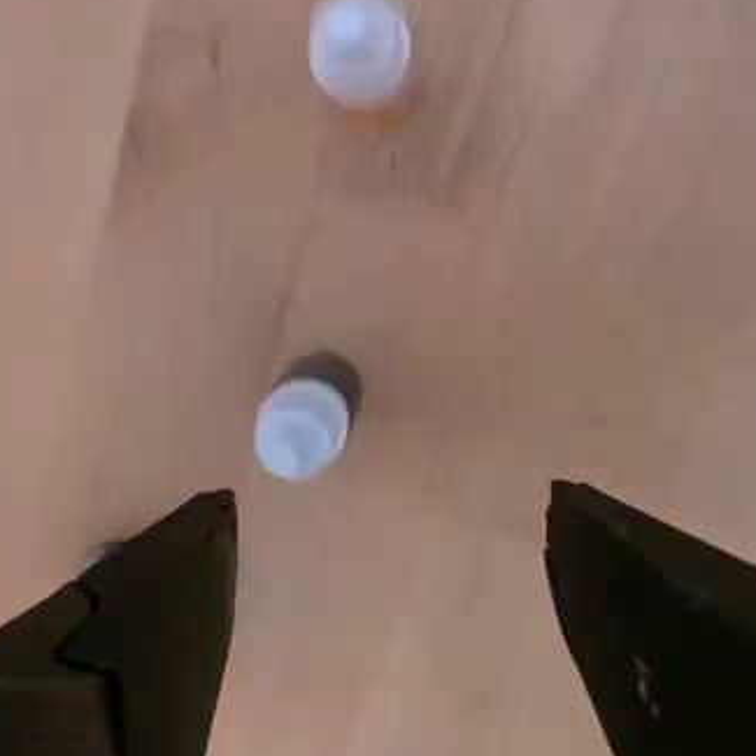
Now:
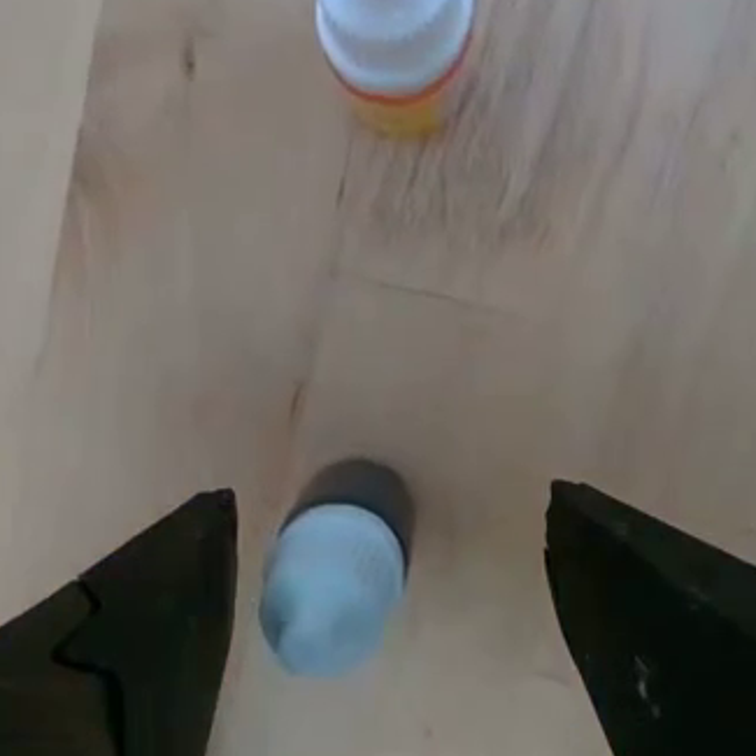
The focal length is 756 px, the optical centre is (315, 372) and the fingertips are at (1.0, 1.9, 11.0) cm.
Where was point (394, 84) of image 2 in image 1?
[360, 104]
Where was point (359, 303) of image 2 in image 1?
[332, 241]
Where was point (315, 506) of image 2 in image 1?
[293, 382]
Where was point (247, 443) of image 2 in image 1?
[246, 338]
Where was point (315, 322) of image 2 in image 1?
[299, 254]
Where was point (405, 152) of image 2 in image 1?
[368, 134]
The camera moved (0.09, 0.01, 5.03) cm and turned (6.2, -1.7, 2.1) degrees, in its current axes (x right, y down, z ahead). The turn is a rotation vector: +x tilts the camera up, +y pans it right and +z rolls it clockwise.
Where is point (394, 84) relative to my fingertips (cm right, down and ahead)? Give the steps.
Match in image 1: (360, 104)
Lens distortion: small
With the camera's turn undone = (360, 104) rotated by (-6.2, 1.7, -2.1) degrees = (373, 191)
Shift in y = 191 - 84 = 107 px
Pixels from centre = 191 - 372 = -181 px
Depth = (focal length * move down - pixels from centre * move ahead) / shift = (756 * 0.01 - (-181) * 5.03) / 107 = (7.56 - (-910.43)) / 107 = 917.99 / 107 = 8.6 cm
Right of the camera = (x - centre x) * depth / focal length = (394 - 315) * 8.6 / 756 = 0.9 cm
Down from the camera = (y - centre y) * depth / focal length = (84 - 372) * 8.6 / 756 = -3.3 cm
From the fingertips = (right, down, depth) - fingertips = (0.9, -3.3, 8.6) - (1.0, 1.9, 11.0) = (-0.1, -5.2, -2.4) cm
Between the fingers? no
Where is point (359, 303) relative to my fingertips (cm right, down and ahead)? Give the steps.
Match in image 1: (332, 241)
Lens distortion: small
With the camera's turn undone = (332, 241) rotated by (-6.2, 1.7, -2.1) degrees = (351, 323)
Shift in y = 323 - 303 = 20 px
Pixels from centre = 323 - 372 = -49 px
Depth = (focal length * move down - pixels from centre * move ahead) / shift = (756 * 0.01 - (-49) * 5.03) / 20 = (7.56 - (-246.47)) / 20 = 254.03 / 20 = 12.7 cm
Right of the camera = (x - centre x) * depth / focal length = (359 - 315) * 12.7 / 756 = 0.7 cm
Down from the camera = (y - centre y) * depth / focal length = (303 - 372) * 12.7 / 756 = -1.2 cm
From the fingertips = (right, down, depth) - fingertips = (0.7, -1.2, 12.7) - (1.0, 1.9, 11.0) = (-0.3, -3.1, 1.7) cm
Between the fingers? no
